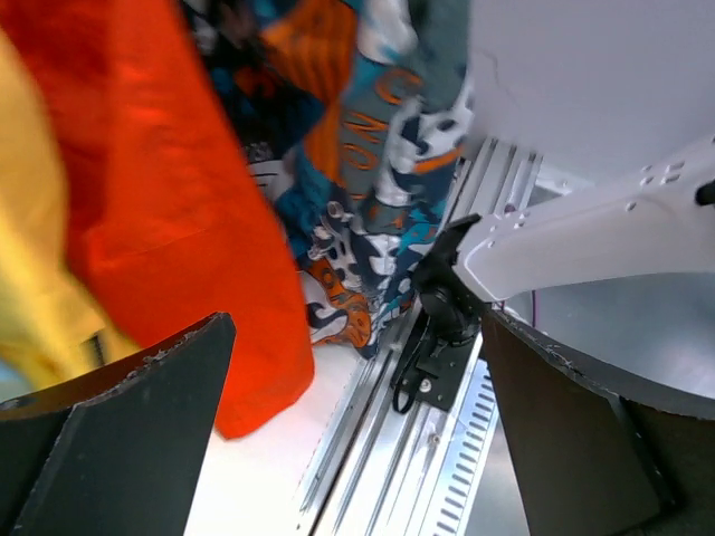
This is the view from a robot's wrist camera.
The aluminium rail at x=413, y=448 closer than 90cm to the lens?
yes

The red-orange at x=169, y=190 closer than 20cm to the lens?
no

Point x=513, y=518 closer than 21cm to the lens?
no

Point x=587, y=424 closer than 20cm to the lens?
yes

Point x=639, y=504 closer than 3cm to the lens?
no

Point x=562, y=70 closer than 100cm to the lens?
yes

